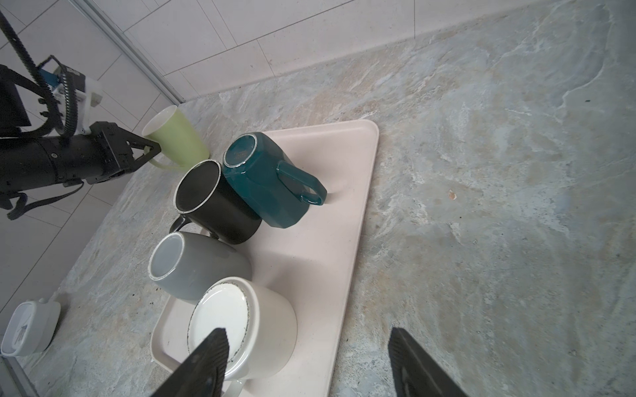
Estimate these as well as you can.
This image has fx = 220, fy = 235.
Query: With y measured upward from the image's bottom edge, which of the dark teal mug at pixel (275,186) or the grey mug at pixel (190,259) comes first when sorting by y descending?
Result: the dark teal mug
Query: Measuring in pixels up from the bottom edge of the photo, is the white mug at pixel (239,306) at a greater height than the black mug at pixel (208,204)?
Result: no
